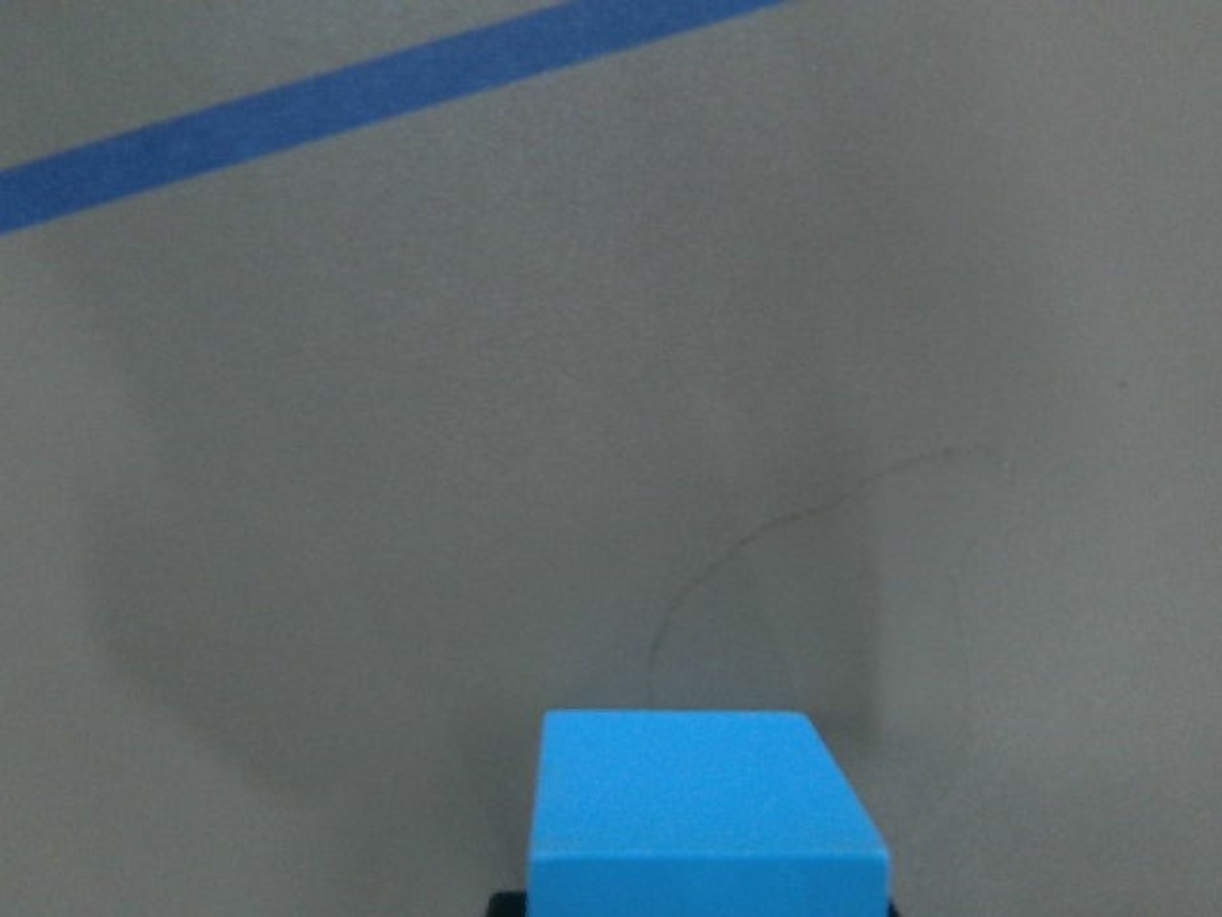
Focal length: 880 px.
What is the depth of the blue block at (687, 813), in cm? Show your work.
Actual size: about 4.7 cm
Endpoints: (535, 813), (865, 813)
Size in the image = 865 - 535 = 330 px
Depth = focal length * actual size / size in the image = 880 * 4.7 / 330 = 12.5 cm
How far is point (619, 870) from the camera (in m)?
0.113
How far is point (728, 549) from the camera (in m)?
0.167
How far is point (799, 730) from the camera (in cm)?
15.3
